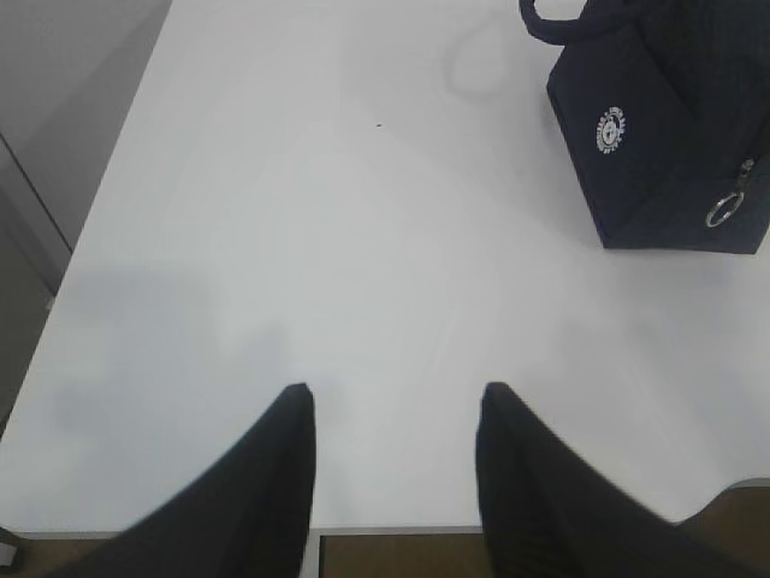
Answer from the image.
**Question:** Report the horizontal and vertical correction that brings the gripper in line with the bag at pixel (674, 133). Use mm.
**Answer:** right: 161 mm / up: 28 mm

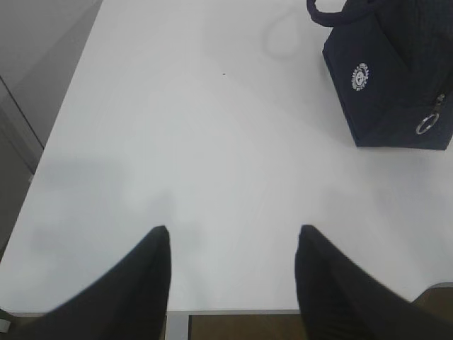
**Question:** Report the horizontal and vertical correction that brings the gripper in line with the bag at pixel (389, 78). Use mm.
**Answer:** right: 159 mm / up: 26 mm

